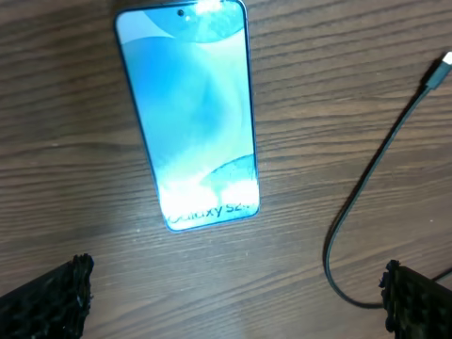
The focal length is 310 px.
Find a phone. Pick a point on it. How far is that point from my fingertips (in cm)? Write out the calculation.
Where the fingertips would meet: at (238, 278), depth ≈ 9.5 cm
Phone: at (183, 39), depth ≈ 17.6 cm
Forward = object depth - fingertip depth = 17.6 - 9.5 = 8.1 cm
Right of the fingertips ≈ -3.3 cm
Down from the fingertips ≈ -10.9 cm
Straight-line distance = √(forward² + right² + down²) = √(8.1² + (-3.3)² + (-10.9)²) = 14.0 cm
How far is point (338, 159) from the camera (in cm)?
25.2
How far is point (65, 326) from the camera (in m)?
0.085
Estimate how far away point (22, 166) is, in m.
0.199
